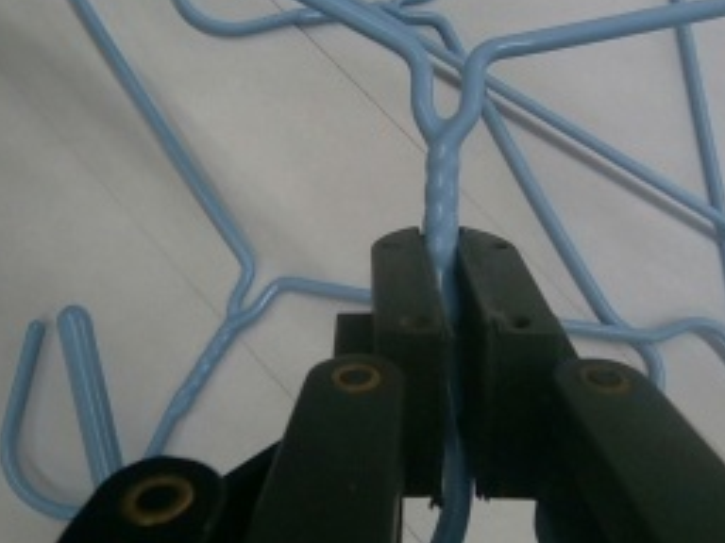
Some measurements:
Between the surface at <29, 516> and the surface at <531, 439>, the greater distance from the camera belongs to the surface at <29, 516>.
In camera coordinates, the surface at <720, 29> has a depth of 233 millimeters.
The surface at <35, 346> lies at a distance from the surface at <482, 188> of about 160 millimeters.
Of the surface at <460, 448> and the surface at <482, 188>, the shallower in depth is the surface at <460, 448>.
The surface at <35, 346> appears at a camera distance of 203 millimeters.
